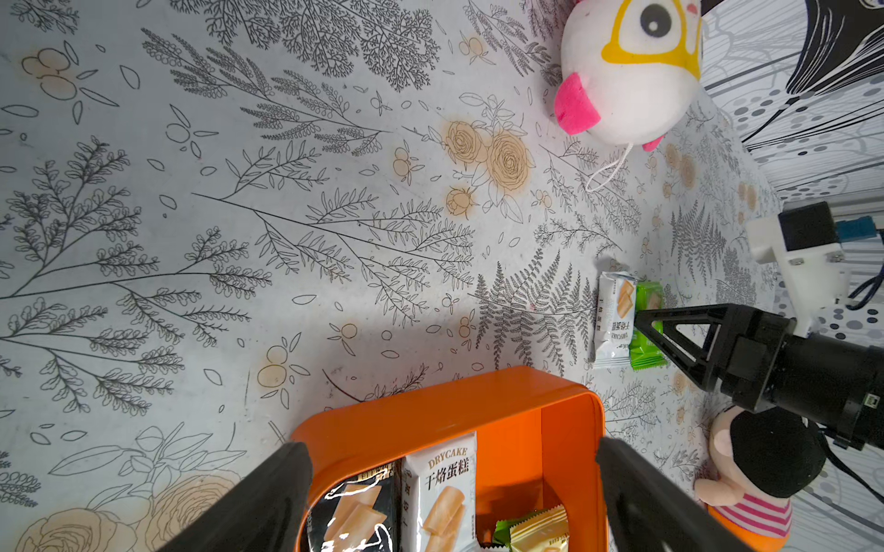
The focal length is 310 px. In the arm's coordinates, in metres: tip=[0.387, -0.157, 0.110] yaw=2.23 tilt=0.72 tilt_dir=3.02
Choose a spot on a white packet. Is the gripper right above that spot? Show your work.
White packet: pixel (615, 313)
Spot straight below the gripper: (357, 374)
Offset right in the image ≈ 0.224 m
Offset up in the image ≈ 0.023 m
Image right, in the arm's axes = (cos(yaw), sin(yaw)) = (cos(2.23), sin(2.23)) = (-0.612, 0.790)
Image up, in the arm's axes = (-sin(yaw), cos(yaw)) = (-0.790, -0.612)
Move = offset right · image right + offset up · image up = 0.224 · (-0.612, 0.790) + 0.023 · (-0.790, -0.612) = (-0.155, 0.163) m
Target = tip + move = (0.387, -0.157) + (-0.155, 0.163) = (0.232, 0.006) m
Length of the move = √((-0.155)² + 0.163²) = 0.225 m
Lined up (within 0.02 m)? 0.225 ≥ 0.02, so no
